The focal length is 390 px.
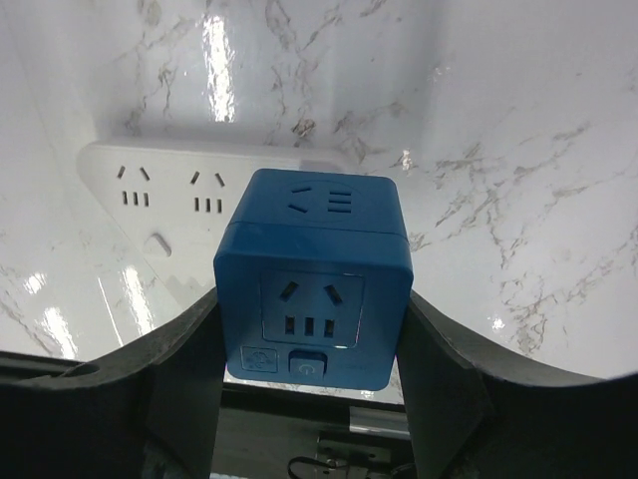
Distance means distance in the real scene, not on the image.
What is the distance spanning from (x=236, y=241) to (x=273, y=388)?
260 mm

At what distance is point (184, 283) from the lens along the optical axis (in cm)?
23.5

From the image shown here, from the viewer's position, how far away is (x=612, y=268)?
0.237 meters

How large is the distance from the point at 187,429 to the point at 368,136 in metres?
0.168

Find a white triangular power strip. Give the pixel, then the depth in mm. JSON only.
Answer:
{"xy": [150, 190], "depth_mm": 209}

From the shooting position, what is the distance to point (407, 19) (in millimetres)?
183

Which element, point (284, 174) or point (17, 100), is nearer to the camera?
point (284, 174)

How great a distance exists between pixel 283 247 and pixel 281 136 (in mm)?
122

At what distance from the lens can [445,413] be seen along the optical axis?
0.086m

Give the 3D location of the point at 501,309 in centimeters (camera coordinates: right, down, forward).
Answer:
(12.6, 4.7, 26.4)

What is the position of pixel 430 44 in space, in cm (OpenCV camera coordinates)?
(5.5, -9.5, 18.7)

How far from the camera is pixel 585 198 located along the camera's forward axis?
8.52 inches

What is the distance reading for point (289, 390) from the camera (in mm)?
339

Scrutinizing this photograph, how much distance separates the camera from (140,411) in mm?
71

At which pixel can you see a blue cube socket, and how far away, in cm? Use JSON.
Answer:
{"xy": [314, 250], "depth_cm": 11.4}

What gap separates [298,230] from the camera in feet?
0.403

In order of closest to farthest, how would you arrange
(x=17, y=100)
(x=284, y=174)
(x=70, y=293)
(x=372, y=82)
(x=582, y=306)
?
(x=284, y=174), (x=372, y=82), (x=17, y=100), (x=582, y=306), (x=70, y=293)

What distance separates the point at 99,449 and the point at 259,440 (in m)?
0.355

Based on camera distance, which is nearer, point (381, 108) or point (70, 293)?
point (381, 108)
